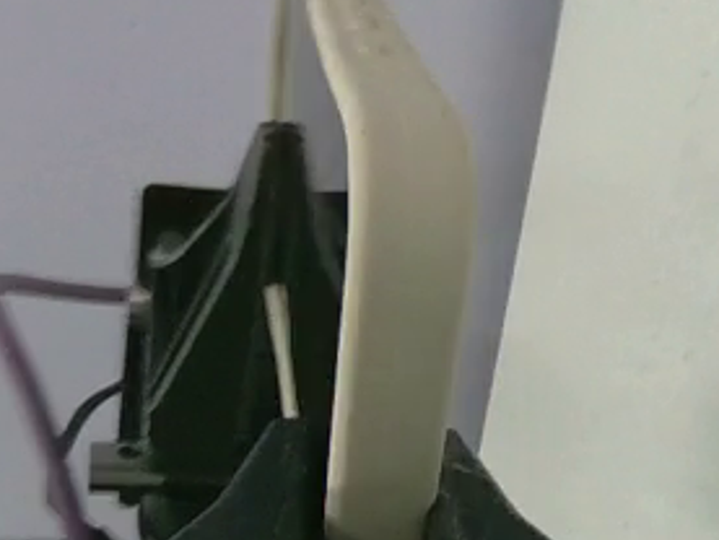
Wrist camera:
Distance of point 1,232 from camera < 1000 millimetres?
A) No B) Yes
B)
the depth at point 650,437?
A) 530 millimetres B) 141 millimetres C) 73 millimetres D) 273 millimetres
A)
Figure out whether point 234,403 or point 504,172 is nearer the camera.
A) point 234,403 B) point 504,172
A)
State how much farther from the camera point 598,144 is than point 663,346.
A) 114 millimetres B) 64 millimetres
A)
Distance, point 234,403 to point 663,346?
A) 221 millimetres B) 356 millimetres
B)
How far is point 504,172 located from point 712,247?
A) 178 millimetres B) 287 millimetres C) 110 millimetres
B)
